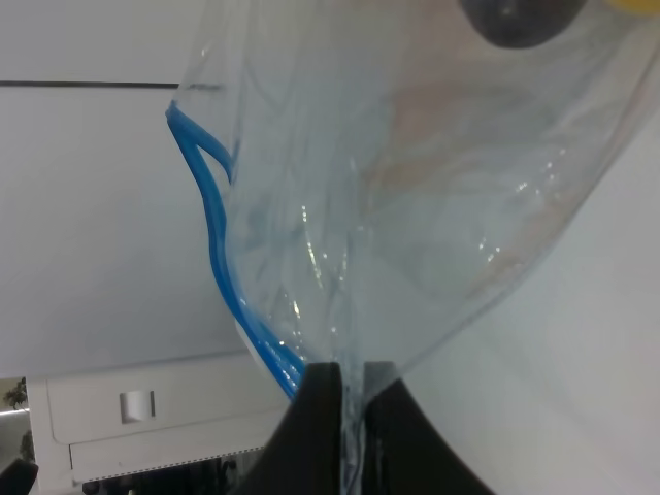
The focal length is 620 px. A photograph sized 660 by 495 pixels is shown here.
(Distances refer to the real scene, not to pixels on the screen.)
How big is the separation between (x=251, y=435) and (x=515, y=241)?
1.470 metres

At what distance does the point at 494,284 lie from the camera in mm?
313

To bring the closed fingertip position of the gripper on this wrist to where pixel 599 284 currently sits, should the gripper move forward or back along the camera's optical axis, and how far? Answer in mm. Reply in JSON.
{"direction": "forward", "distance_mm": 118}

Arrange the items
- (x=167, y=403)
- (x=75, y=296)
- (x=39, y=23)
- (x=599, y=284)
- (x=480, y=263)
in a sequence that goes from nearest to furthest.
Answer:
(x=599, y=284) < (x=480, y=263) < (x=39, y=23) < (x=75, y=296) < (x=167, y=403)

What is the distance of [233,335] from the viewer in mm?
1059

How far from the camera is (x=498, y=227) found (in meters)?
0.312

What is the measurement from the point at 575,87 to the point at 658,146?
0.064m

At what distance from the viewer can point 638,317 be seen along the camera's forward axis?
0.720ft

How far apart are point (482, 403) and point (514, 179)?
0.117 metres

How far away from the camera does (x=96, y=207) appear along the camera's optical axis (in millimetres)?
891

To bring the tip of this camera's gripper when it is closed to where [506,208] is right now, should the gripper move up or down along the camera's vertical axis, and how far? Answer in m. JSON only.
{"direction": "up", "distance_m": 0.052}

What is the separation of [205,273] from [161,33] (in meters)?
0.369

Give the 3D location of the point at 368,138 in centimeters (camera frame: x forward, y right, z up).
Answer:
(37.9, 2.5, 6.9)

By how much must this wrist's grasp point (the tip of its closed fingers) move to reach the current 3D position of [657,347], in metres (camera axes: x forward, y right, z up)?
(0.093, 0.107, -0.002)

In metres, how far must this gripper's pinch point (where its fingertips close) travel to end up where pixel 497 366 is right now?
0.207

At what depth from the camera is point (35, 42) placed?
2.492 feet

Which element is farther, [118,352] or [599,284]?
[118,352]

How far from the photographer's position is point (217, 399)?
1582 mm

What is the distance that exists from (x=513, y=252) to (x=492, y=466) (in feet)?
0.358

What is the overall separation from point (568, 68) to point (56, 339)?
909 millimetres

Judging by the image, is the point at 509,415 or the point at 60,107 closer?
the point at 509,415

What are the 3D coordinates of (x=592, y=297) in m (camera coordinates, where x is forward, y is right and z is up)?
(0.242, 0.102, -0.018)

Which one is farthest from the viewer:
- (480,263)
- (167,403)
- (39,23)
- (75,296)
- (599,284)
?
(167,403)

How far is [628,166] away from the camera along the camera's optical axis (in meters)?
0.226

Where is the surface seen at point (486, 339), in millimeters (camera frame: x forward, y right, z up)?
(319, 81, -45)

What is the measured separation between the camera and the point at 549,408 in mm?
270

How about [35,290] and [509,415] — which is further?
[35,290]
